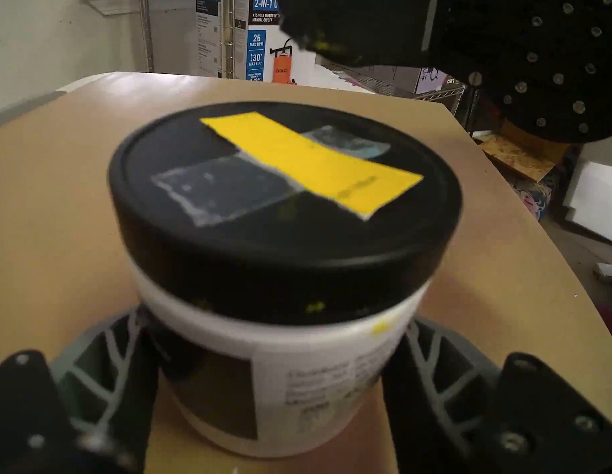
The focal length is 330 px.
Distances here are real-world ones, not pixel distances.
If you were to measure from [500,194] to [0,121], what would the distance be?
0.436 metres

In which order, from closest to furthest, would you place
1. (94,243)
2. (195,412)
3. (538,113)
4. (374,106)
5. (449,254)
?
(195,412)
(538,113)
(94,243)
(449,254)
(374,106)

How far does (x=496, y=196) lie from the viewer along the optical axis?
0.238m

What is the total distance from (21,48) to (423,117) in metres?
0.935

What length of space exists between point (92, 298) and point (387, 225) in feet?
0.415

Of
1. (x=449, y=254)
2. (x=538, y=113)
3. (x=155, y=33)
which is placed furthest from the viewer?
(x=155, y=33)

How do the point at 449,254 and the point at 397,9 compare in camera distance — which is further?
the point at 449,254

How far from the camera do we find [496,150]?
1.749 metres

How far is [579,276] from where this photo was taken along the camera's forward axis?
1.449 metres

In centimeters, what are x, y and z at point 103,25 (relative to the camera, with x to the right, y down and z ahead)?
(-53.4, -56.6, 72.4)

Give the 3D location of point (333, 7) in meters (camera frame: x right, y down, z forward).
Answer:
(0.008, -0.059, 0.078)

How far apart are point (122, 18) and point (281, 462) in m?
1.050

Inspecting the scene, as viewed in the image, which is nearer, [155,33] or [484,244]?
[484,244]

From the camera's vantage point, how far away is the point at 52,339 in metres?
0.107

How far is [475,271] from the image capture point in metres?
0.170

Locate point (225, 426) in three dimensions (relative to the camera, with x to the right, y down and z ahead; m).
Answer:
(-0.020, 0.050, 0.081)

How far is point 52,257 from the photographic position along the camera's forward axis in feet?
0.450

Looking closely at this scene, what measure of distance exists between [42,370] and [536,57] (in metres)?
0.183

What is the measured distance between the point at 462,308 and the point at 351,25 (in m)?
0.126

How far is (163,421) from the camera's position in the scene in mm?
96

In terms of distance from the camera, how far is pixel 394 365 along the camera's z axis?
0.090 metres

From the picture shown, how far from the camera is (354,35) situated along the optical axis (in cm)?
9.0

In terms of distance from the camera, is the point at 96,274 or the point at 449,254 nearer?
the point at 96,274
